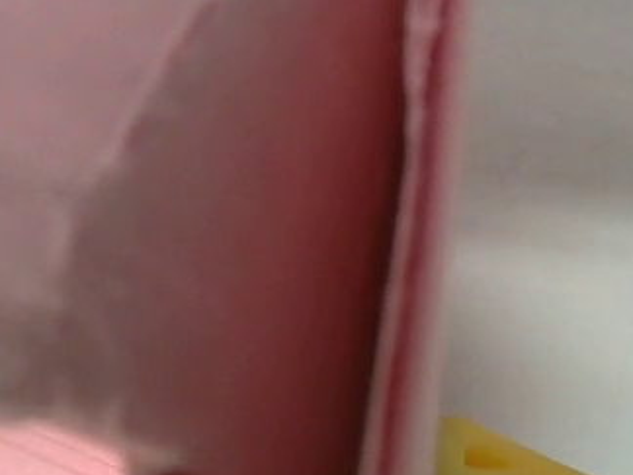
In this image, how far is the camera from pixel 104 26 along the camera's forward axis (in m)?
0.18

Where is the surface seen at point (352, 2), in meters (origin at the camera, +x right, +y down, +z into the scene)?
(0.008, -0.051, 0.164)

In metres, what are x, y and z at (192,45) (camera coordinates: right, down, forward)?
(-0.028, -0.043, 0.173)

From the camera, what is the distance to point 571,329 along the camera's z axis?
160 millimetres

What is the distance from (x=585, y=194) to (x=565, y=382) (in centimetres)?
4.0

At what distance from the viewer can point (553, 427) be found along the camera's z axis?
16.2cm

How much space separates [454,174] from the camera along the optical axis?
166 mm

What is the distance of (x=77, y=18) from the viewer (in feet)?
0.61

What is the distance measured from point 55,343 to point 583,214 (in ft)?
0.37

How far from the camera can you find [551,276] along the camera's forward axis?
0.16 metres

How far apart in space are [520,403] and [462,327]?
2.0cm

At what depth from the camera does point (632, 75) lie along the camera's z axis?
0.15m

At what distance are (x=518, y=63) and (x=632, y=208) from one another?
0.127 feet

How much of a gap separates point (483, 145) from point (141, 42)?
8.2 centimetres

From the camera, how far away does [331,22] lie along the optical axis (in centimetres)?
16.2

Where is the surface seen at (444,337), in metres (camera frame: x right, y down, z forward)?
(0.028, 0.022, 0.169)

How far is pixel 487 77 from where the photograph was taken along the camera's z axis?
0.16 m
